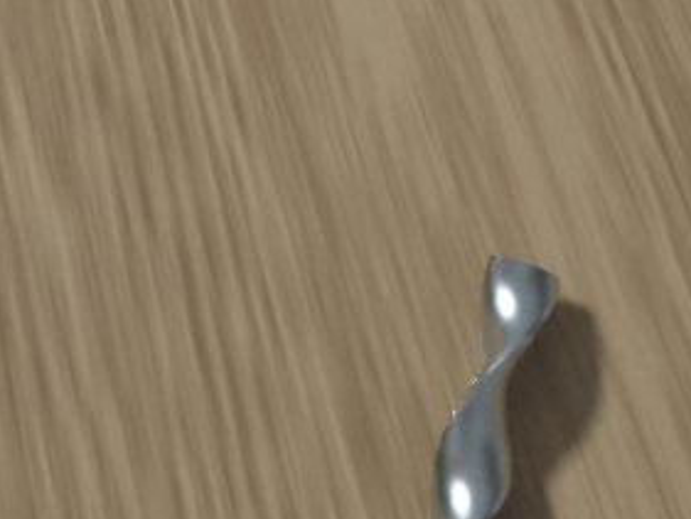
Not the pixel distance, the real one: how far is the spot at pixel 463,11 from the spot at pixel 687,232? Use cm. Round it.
5 cm
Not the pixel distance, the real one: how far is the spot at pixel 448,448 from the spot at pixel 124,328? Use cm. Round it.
6 cm
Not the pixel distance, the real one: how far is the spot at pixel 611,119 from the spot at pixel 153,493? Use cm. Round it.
9 cm
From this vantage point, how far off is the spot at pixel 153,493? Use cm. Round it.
19 cm
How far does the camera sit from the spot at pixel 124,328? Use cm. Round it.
20 cm
